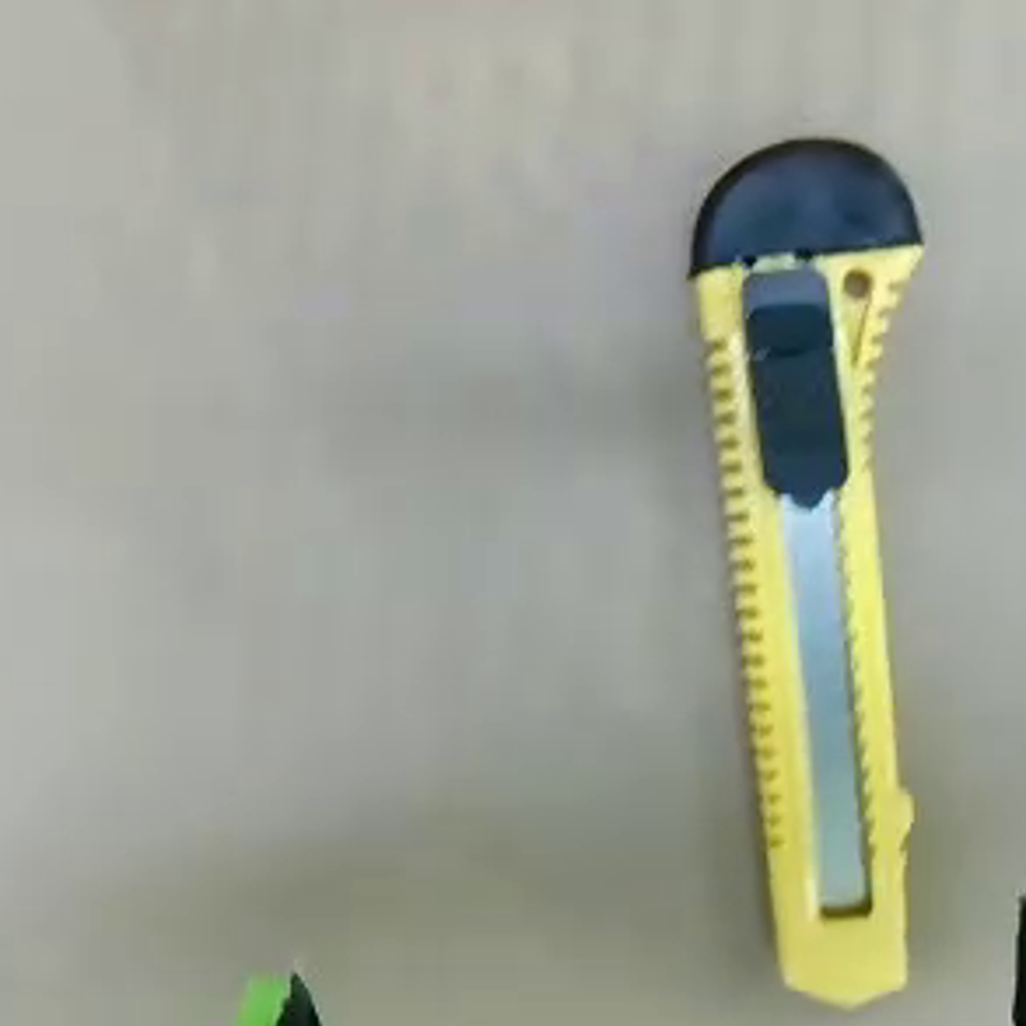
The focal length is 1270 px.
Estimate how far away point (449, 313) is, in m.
0.211
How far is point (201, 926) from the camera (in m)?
0.232
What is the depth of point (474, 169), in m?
0.207
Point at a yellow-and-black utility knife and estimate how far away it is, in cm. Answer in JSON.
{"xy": [803, 246], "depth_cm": 19.6}
